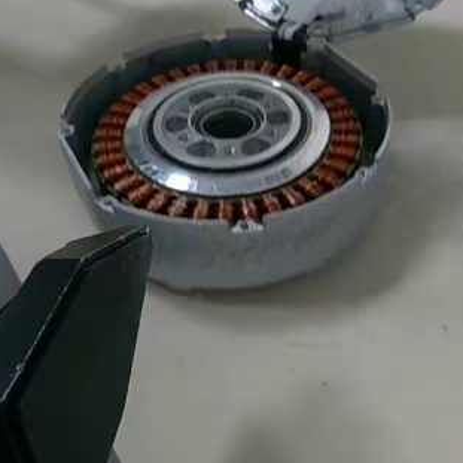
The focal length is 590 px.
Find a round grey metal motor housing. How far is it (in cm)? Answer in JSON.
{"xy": [212, 252], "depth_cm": 13.7}
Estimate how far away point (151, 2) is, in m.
0.272
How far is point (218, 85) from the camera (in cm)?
17.9
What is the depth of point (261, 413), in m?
0.129
